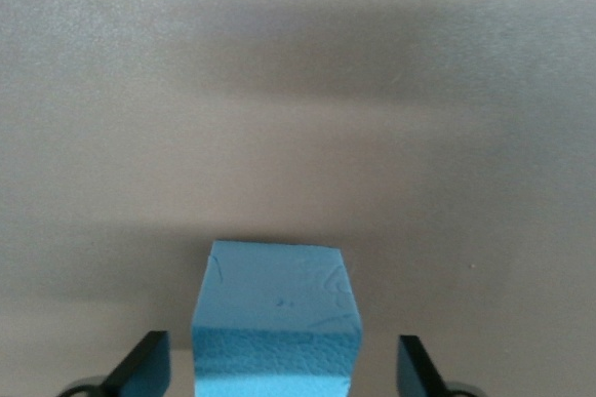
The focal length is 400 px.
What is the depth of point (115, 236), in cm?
17.4
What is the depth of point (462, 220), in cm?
18.4
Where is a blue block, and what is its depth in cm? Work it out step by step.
Position in the image: (277, 332)
Opposite edges: (193, 343), (360, 343)
Span in pixels = 360 − 193 = 167 px
True span ≈ 5.5 cm
Distance = focal length × true span ÷ span in pixels = 400 × 5.5 ÷ 167 = 13.2 cm
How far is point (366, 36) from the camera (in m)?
0.15
